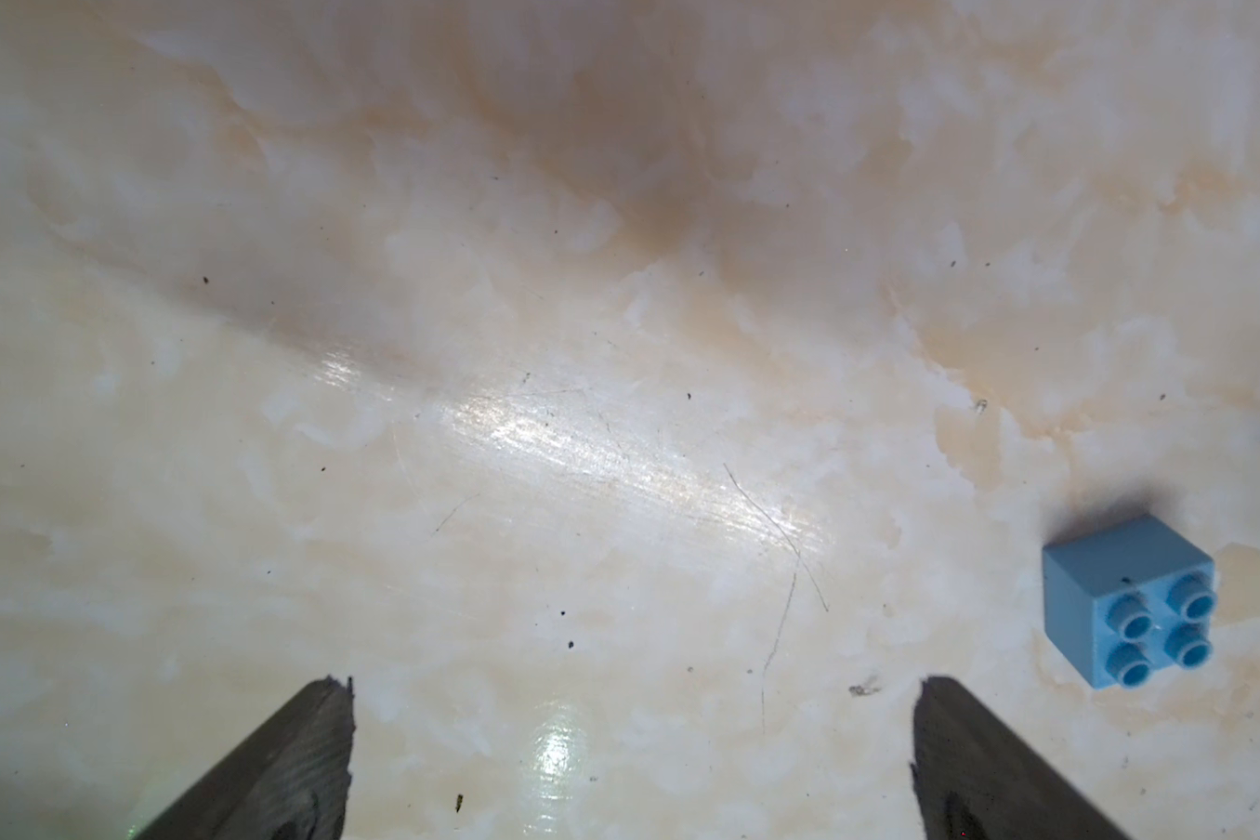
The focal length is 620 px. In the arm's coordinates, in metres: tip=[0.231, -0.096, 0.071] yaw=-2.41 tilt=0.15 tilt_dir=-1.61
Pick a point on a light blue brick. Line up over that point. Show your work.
Light blue brick: pixel (1124, 613)
Where the gripper would land: (596, 497)
Gap right in the image ≈ 0.130 m
Gap up in the image ≈ -0.028 m
Image right, in the arm's axes = (cos(yaw), sin(yaw)) = (cos(-2.41), sin(-2.41)) = (-0.744, -0.668)
Image up, in the arm's axes = (-sin(yaw), cos(yaw)) = (0.668, -0.744)
Move = gap right × image right + gap up × image up = 0.130 × (-0.744, -0.668) + (-0.028) × (0.668, -0.744) = (-0.115, -0.066) m
Goal = tip + move = (0.231, -0.096) + (-0.115, -0.066) = (0.116, -0.162) m
Distance to move = √((-0.115)² + (-0.066)²) = 0.133 m
Already lined up (within 0.02 m)? 0.133 ≥ 0.02, so no
